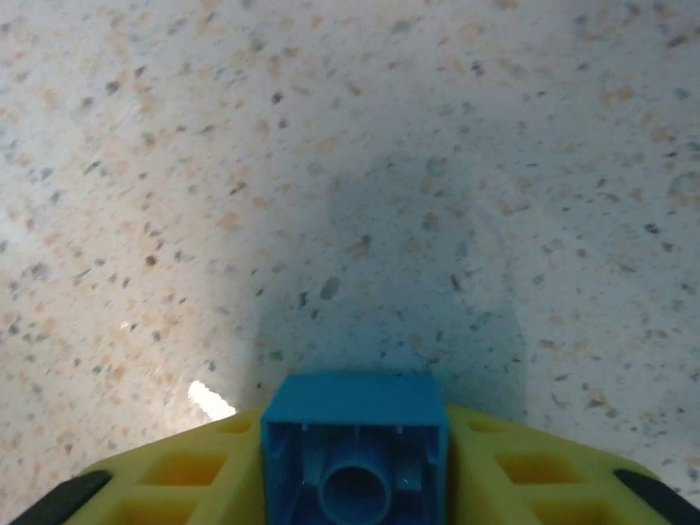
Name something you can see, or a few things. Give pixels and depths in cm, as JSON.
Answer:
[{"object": "light blue lego", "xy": [354, 443], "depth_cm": 7.8}]

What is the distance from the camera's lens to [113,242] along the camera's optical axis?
97mm

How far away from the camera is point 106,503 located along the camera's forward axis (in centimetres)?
5.6

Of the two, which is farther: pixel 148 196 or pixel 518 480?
pixel 148 196

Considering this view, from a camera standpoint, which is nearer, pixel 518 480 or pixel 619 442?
pixel 518 480

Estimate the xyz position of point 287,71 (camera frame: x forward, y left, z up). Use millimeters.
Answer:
(88, 13, 40)

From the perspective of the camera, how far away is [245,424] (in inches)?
3.16

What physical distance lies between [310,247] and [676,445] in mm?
89

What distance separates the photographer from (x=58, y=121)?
0.094m

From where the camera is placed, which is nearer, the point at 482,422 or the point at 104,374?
the point at 482,422

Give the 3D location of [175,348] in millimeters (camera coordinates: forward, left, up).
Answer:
(98, 41, -19)

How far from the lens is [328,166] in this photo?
0.295ft

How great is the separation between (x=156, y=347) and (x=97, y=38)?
6.9 centimetres

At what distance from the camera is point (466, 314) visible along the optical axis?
91mm

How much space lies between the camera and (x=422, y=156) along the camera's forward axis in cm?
8.8

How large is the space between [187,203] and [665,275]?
0.101 meters

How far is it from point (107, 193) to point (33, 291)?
3.1 cm

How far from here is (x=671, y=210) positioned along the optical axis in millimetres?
84
